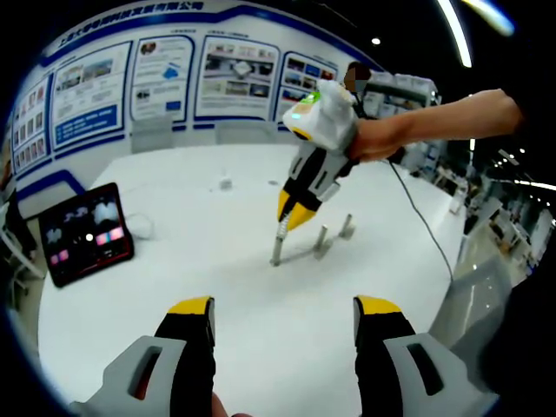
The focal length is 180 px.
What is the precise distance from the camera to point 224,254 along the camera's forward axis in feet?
1.033

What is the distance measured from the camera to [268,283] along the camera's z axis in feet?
0.915

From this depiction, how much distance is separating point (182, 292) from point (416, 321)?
1.323 feet

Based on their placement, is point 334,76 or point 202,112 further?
point 334,76

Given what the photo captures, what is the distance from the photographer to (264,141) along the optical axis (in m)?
1.147

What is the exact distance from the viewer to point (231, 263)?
0.301 metres

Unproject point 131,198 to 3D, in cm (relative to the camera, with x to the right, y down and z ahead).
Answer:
(-42.9, -4.1, 40.2)

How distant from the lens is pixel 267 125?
110.4cm

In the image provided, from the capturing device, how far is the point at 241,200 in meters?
0.486

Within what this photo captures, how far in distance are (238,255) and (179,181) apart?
1.228 ft

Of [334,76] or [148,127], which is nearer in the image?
[148,127]

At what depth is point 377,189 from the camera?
75.5 centimetres

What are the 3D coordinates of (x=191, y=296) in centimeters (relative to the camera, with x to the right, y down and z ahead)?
(-13.2, 12.4, 23.0)

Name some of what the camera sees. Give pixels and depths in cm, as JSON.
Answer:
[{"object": "spring", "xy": [284, 228], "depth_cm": 27.3}]

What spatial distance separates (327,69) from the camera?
6.698ft

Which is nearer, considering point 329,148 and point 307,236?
point 329,148

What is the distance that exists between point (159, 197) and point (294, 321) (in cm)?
45.2

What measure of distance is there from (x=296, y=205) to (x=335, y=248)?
0.600ft
